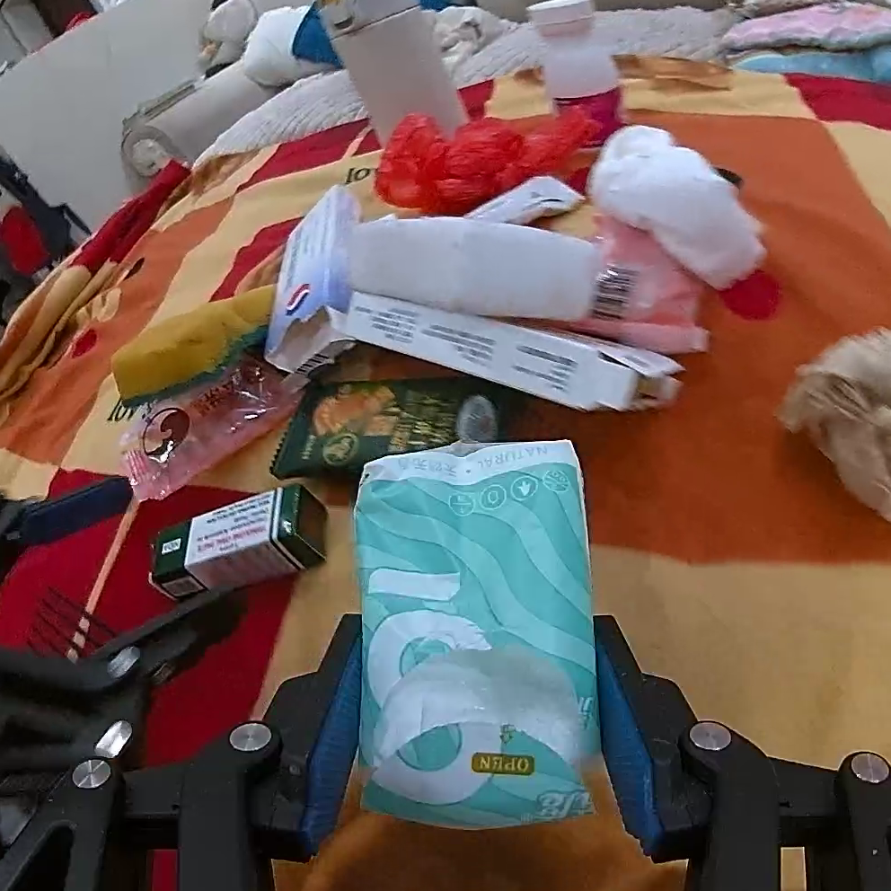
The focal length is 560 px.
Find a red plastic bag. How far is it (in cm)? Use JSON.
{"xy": [463, 155], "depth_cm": 26.4}
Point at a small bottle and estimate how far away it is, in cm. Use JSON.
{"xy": [576, 49], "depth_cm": 25.2}
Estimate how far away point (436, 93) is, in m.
0.299
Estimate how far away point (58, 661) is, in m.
0.122
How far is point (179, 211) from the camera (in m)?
0.539
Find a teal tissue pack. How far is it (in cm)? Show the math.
Pixel: (474, 571)
Endpoints: (361, 640), (593, 631)
Span in the image = sqrt((593 - 361)^2 + (640 - 631)^2) = 232 px
Real span: about 4.6 cm
Distance = focal length * real span / span in the image = 560 * 4.6 / 232 = 11.1 cm
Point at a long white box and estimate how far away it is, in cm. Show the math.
Pixel: (509, 356)
Endpoints: (497, 383), (509, 323)
Span in the image = sqrt((509 - 497)^2 + (383 - 323)^2) = 61 px
Real span: about 2.0 cm
Distance = focal length * real span / span in the image = 560 * 2.0 / 61 = 18.4 cm
